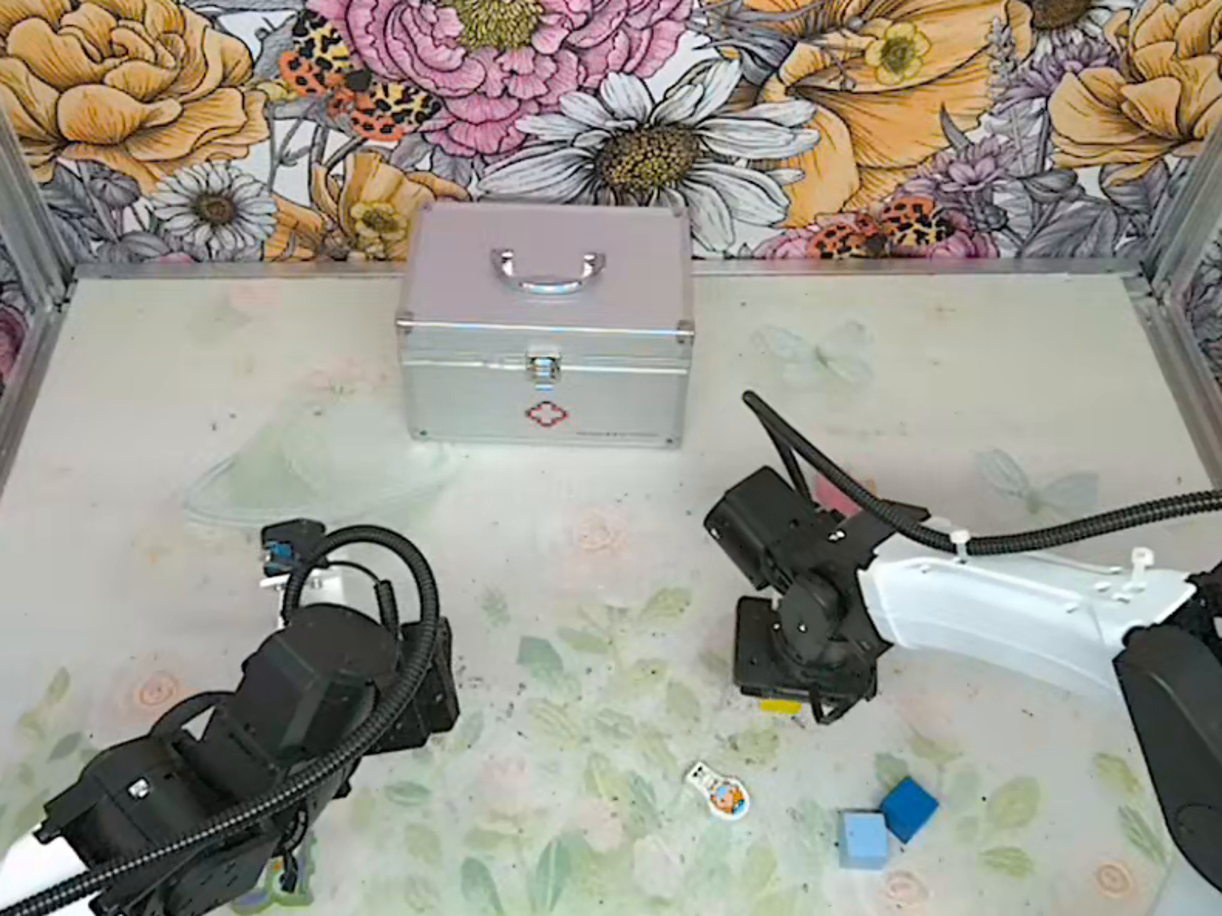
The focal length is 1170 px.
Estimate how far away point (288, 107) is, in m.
1.122
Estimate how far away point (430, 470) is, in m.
1.075
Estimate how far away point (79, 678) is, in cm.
94.6
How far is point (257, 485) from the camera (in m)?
1.072
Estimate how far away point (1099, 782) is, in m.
0.898
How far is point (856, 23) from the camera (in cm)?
105.6
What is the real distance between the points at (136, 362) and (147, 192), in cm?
18.3
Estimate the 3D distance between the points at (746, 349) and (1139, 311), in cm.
42.8
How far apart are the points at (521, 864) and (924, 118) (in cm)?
76.5
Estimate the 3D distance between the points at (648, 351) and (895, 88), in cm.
36.1
